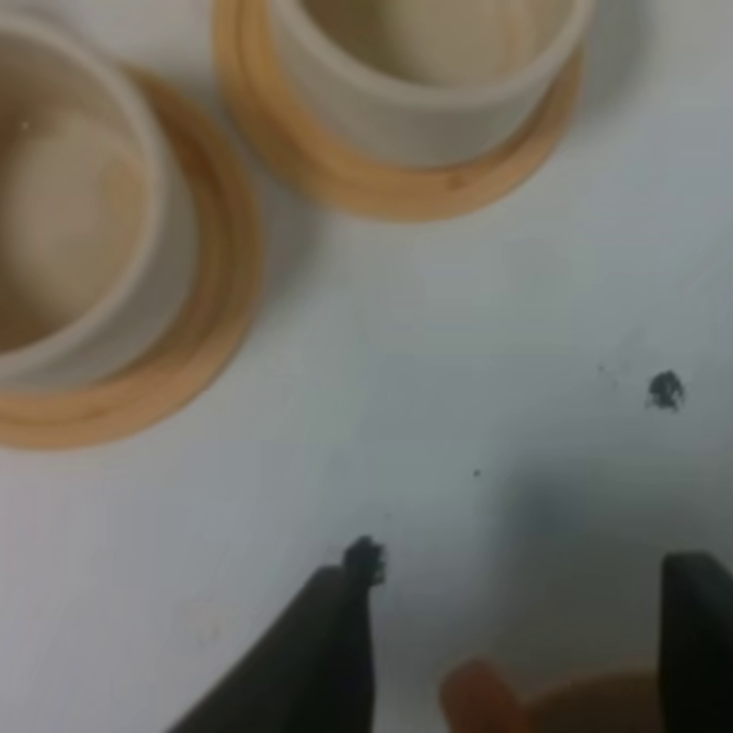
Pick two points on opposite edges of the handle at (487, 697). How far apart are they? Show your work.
Real size ~ 1.5 cm
Edges: (440, 697), (516, 697)
Apparent size = 516 - 440 = 76 px
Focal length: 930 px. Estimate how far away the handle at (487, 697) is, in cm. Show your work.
Depth = focal length * real size / apparent size = 930 * 1.5 / 76 = 18.4 cm
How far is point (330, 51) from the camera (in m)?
0.15
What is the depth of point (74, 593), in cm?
17.3
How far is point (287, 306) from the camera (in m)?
0.18
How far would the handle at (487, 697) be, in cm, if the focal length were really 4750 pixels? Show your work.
Depth = focal length * real size / apparent size = 4750 * 1.5 / 76 = 93.8 cm
